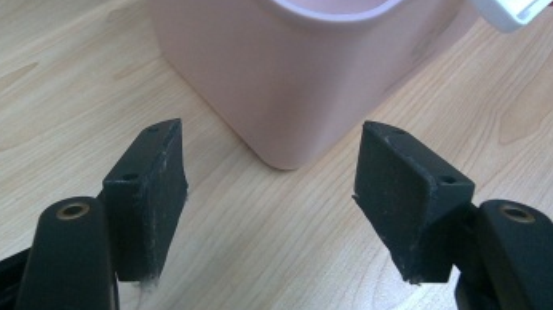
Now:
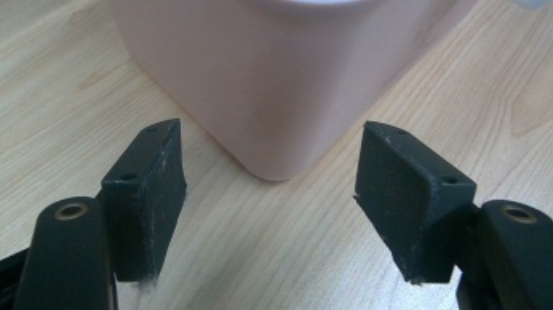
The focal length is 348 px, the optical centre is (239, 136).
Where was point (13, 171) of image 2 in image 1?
[55, 147]
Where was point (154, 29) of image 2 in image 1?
[189, 31]
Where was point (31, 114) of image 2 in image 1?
[71, 98]
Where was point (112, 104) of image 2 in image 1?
[143, 94]
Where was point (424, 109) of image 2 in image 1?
[421, 115]
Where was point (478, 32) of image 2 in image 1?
[477, 50]
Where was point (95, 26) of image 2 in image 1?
[130, 24]
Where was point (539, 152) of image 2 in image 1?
[522, 160]
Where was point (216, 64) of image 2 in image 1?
[243, 63]
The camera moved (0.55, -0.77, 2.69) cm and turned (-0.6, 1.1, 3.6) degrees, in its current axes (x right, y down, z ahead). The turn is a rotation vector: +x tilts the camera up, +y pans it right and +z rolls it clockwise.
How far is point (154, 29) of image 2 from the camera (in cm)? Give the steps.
Match in image 1: (189, 31)
Lens distortion: small
Without the rotation = (189, 31) rotated by (0.6, -1.1, -3.6) degrees = (175, 30)
Disparity in x = 175 - 154 = 21 px
Pixels from centre = 175 - 239 = -64 px
Depth = (focal length × move right - pixels from centre × move ahead) / disparity = (348 × 0.55 - (-64) × 2.69) / 21 = (191.4 - (-172.16)) / 21 = 363.56 / 21 = 17.3 cm
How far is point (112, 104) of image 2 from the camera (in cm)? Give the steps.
Match in image 1: (143, 94)
Lens distortion: small
Without the rotation = (143, 94) rotated by (0.6, -1.1, -3.6) degrees = (133, 96)
Disparity in x = 133 - 112 = 21 px
Pixels from centre = 133 - 239 = -106 px
Depth = (focal length × move right - pixels from centre × move ahead) / disparity = (348 × 0.55 - (-106) × 2.69) / 21 = (191.4 - (-285.14)) / 21 = 476.54 / 21 = 22.7 cm
